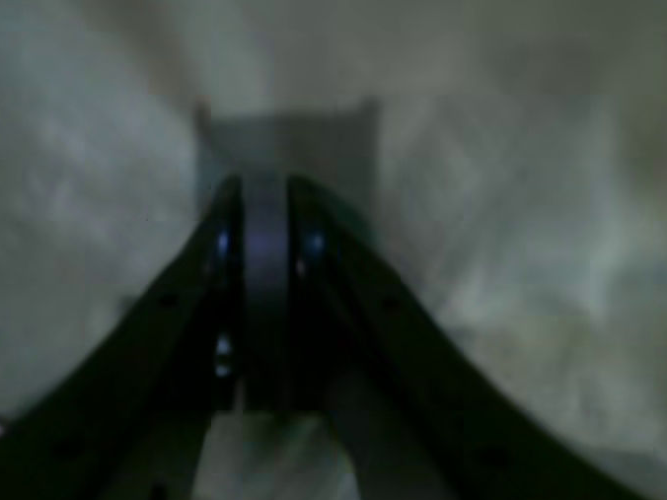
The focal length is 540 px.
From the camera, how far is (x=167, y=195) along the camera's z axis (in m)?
0.12

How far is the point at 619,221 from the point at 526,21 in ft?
0.14

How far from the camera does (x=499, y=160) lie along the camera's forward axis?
0.372ft

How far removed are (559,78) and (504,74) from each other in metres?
0.01

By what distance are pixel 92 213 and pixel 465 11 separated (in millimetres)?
88

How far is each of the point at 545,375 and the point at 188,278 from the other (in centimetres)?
8.6

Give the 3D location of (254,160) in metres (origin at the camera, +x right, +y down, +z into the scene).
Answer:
(-0.017, -0.019, 0.115)

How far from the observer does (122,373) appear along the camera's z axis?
65mm

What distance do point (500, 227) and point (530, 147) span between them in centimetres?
1.7

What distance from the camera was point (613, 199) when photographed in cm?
11.5

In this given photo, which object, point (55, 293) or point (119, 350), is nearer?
point (119, 350)

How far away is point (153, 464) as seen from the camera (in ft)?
0.21

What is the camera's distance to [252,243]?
0.304 ft

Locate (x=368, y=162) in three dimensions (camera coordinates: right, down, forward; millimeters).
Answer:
(7, -18, 114)

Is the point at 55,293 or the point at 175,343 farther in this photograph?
the point at 55,293

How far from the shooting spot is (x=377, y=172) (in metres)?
0.12

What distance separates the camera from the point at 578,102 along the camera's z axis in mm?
109

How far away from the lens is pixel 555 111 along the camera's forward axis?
0.360ft

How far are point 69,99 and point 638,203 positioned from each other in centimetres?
11.9

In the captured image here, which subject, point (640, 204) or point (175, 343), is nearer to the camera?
point (175, 343)

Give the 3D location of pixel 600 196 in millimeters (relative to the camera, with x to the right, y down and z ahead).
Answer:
(53, -11, 115)
